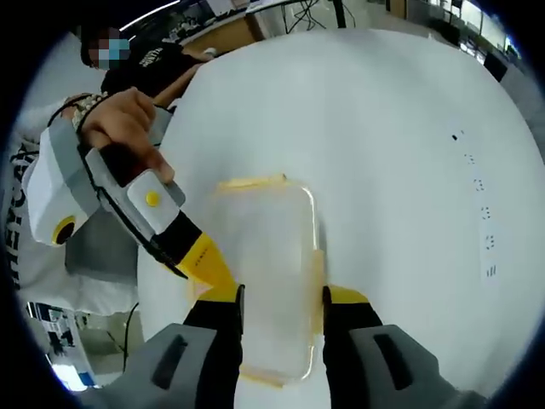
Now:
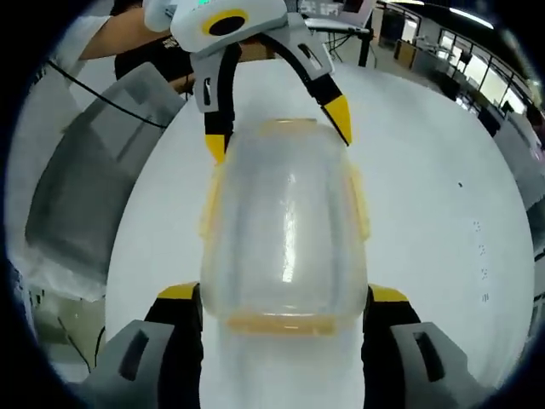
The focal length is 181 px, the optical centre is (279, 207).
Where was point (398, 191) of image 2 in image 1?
[376, 163]
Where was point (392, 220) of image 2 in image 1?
[366, 196]
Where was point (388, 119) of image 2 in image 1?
[370, 82]
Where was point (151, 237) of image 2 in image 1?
hidden
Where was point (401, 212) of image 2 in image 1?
[378, 186]
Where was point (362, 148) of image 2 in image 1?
[335, 123]
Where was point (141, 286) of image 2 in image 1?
[164, 277]
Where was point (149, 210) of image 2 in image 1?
hidden
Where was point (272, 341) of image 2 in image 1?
[254, 313]
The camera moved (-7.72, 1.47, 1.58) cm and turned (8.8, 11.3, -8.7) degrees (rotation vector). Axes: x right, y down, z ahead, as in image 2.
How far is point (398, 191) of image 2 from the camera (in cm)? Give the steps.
Same point in image 1: (376, 163)
Lens distortion: too large to triangulate
Estimated depth ~ 20.4 cm
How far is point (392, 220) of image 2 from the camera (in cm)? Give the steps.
Same point in image 1: (366, 196)
Lens distortion: too large to triangulate
Estimated depth ~ 18.7 cm
